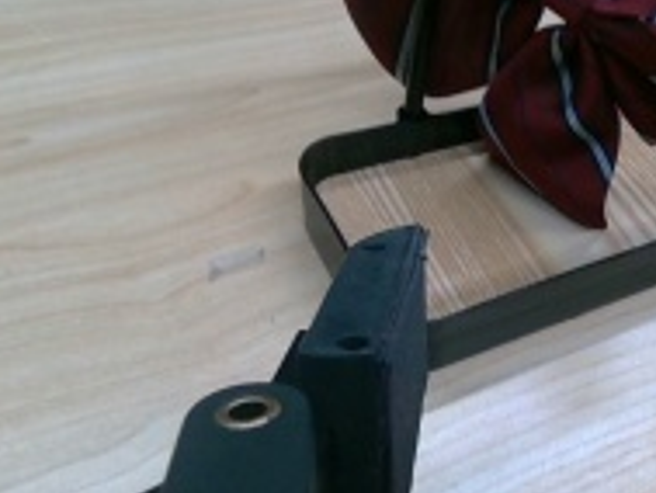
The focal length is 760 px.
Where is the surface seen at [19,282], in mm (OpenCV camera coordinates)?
(-106, 13, 292)

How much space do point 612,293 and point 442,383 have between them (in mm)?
76

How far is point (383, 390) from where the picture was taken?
0.074m

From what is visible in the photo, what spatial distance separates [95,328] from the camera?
0.278 meters

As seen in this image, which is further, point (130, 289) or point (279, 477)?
point (130, 289)

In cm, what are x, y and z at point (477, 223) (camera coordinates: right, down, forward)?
(6.0, -0.9, 29.7)

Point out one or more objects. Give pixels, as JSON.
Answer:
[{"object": "dark red bow tie", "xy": [564, 74]}]

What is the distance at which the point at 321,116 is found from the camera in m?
0.358

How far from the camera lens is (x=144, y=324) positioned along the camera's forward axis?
0.913ft

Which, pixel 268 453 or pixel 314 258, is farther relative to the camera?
pixel 314 258

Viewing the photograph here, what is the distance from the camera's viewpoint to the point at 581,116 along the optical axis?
0.266 metres

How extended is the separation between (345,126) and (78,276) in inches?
5.16

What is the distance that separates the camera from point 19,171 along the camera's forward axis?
0.331 m

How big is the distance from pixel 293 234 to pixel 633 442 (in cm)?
15.1

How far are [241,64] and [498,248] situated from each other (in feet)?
0.558

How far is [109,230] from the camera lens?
1.013 ft

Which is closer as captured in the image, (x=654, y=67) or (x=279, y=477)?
(x=279, y=477)

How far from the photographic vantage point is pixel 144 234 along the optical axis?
12.09 inches
